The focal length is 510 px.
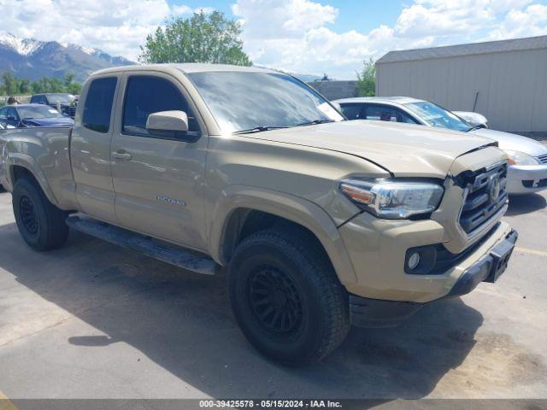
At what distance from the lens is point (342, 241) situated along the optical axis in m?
2.90

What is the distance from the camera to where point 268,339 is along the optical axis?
344 cm

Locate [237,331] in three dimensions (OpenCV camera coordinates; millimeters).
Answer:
(-281, 980, 3951)

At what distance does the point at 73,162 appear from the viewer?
500 centimetres

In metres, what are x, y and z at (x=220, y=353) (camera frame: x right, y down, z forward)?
(-0.38, 1.06, 3.64)

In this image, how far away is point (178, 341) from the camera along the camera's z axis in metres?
3.82

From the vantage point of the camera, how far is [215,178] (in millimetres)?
3553

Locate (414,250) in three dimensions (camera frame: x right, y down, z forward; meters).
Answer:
(0.79, 0.25, 2.84)

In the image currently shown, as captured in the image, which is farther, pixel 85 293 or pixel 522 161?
pixel 522 161

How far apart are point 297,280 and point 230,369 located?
836 millimetres

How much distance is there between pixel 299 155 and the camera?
10.5ft

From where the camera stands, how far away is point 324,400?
121 inches

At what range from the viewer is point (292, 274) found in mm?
3141

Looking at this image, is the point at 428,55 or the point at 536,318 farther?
the point at 428,55

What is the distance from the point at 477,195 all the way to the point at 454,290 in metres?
0.70

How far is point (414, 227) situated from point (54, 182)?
398 centimetres

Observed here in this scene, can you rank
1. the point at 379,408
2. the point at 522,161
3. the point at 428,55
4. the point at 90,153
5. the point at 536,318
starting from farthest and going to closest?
the point at 428,55 > the point at 522,161 > the point at 90,153 > the point at 536,318 > the point at 379,408

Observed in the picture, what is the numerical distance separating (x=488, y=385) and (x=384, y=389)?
645 mm

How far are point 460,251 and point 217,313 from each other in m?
2.09

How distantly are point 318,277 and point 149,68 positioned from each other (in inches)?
96.7

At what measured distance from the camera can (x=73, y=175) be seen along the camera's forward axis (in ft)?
16.5

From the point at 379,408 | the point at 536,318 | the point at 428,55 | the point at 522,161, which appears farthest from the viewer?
the point at 428,55

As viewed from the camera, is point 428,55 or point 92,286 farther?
point 428,55
